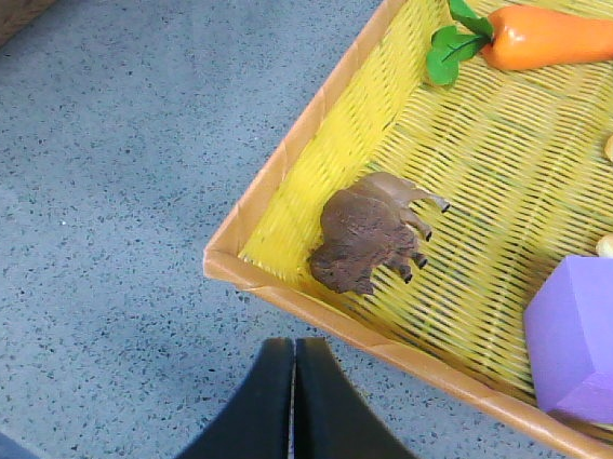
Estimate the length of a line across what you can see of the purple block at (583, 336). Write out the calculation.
Physical size ~ 8.0 cm
Edge pixels: (583, 257), (583, 420)
Apparent size = 420 - 257 = 163 px
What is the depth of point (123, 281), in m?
0.30
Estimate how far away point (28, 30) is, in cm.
39.2
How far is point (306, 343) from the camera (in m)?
0.11
